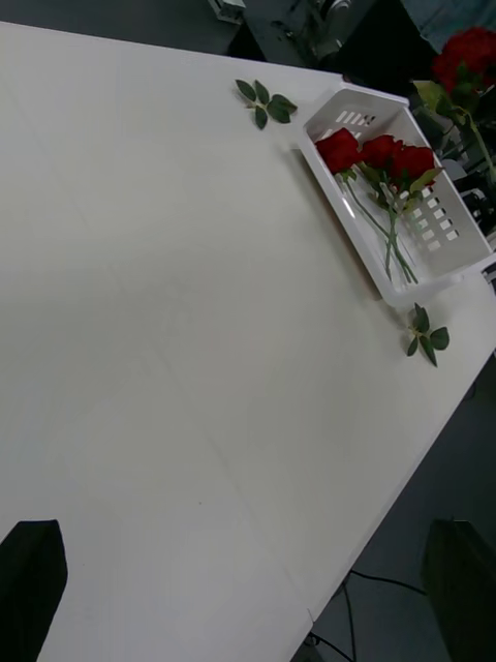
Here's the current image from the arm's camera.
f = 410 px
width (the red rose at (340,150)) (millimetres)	61
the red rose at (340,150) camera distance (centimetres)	67.1
